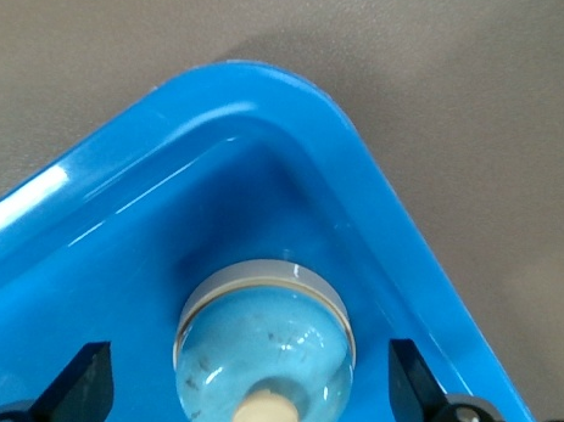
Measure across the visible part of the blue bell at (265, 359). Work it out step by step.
Real size: about 5.9 cm
Endpoints: (173, 359), (355, 359)
Apparent size = 355 - 173 = 182 px
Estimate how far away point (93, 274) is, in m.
0.167
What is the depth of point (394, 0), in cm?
14.7
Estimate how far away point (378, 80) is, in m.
0.153
